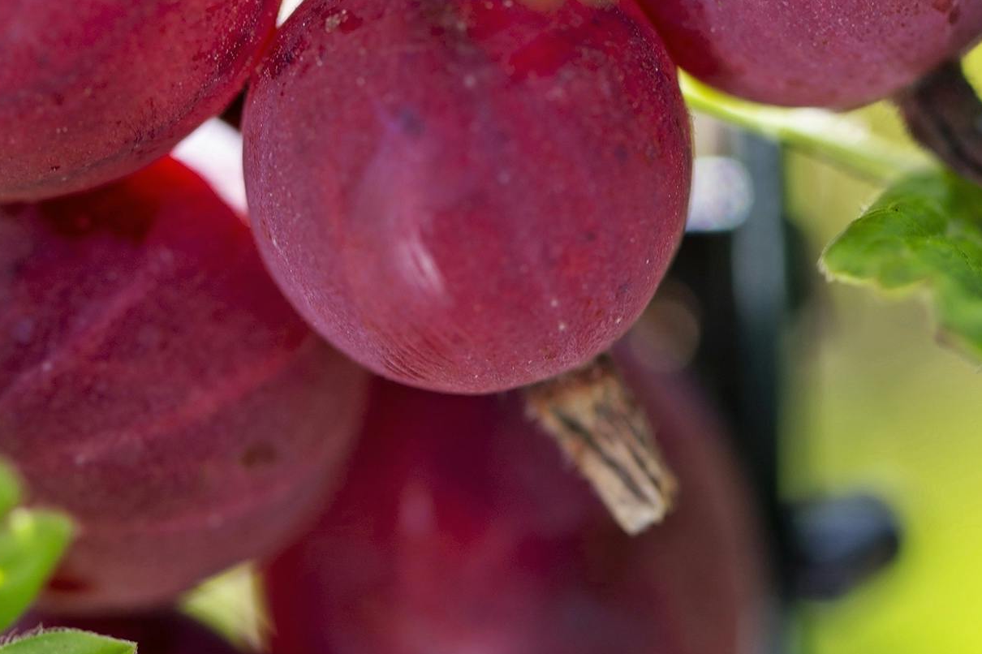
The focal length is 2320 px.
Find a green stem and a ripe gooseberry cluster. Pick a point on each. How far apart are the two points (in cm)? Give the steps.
Green stem: at (811, 133), depth ≈ 10.2 cm
Ripe gooseberry cluster: at (376, 135), depth ≈ 7.7 cm
Difference in the image plane ≈ 1.8 cm
Depth difference = 10.2 - 7.7 = 2.5 cm
Distance = √(difference in the image plane² + depth difference²) = √(1.8² + 2.5²) = 3.1 cm
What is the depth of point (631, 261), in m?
0.079
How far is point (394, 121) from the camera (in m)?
0.077
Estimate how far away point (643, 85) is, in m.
0.079
